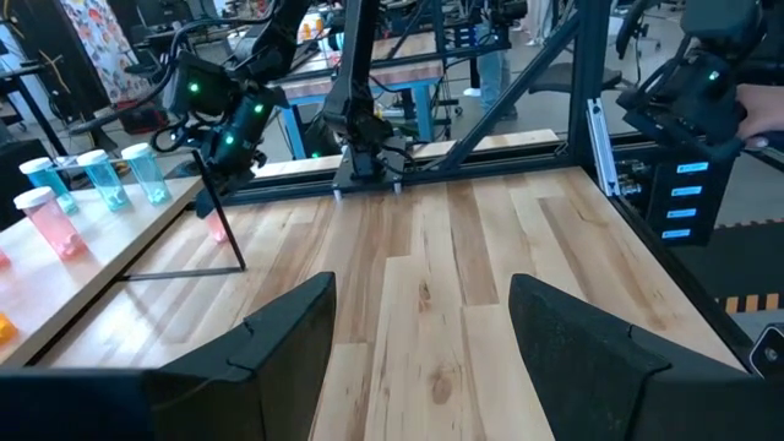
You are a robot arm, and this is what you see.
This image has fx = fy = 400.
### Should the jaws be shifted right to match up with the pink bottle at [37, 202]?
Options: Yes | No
No

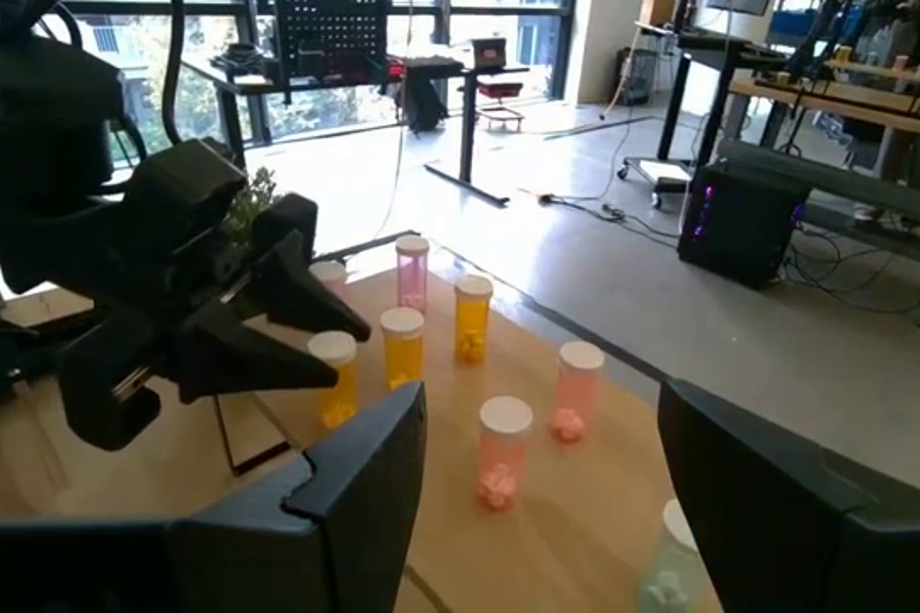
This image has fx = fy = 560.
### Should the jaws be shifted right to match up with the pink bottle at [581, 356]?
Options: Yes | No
Yes

